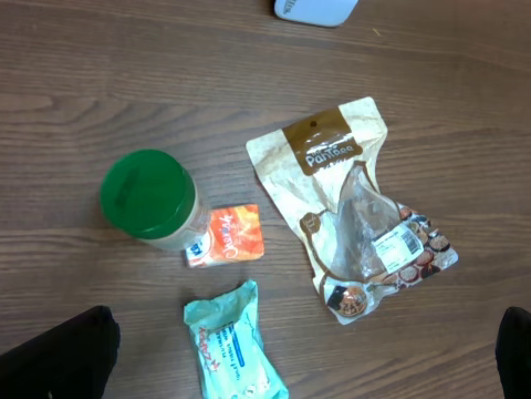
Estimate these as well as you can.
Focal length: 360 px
Q: Reading the picture like a line of English text, which of the teal wrapper located at x=238, y=372 or the grain pouch located at x=377, y=248 would you reach first?
A: the teal wrapper
Q: To shove the grain pouch located at x=377, y=248 toward the middle of the image, which side of it do you press on, right or left?
A: right
Q: If this image were rotated 180 degrees, which side of the gripper would the green-lidded jar located at x=154, y=205 be on, right or left?
A: right
Q: I want to add a text label beside the green-lidded jar located at x=154, y=205 on its side facing the gripper. Should it go to the right or left of the green-lidded jar located at x=154, y=205?
A: right
